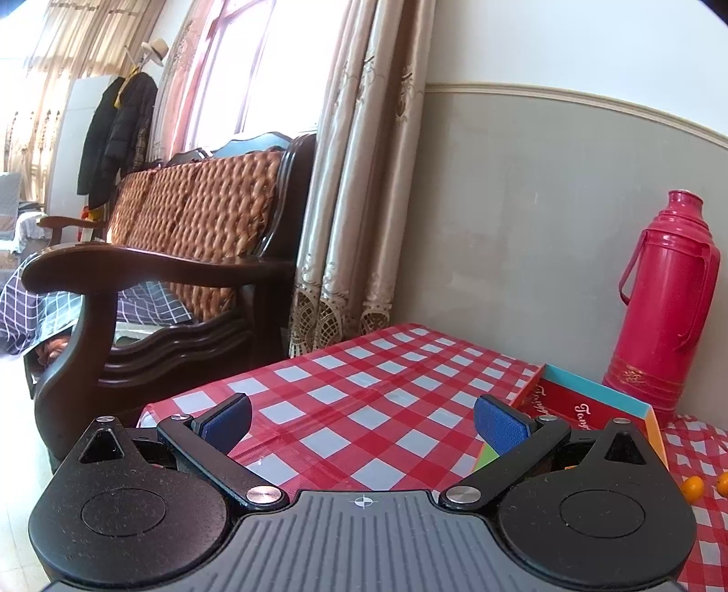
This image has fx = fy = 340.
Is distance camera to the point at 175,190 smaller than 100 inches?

yes

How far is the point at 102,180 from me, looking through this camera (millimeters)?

1478 millimeters

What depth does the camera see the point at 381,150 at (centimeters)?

64.2 centimeters

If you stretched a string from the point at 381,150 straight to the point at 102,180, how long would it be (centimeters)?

188.0 centimeters

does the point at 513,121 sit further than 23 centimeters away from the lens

yes

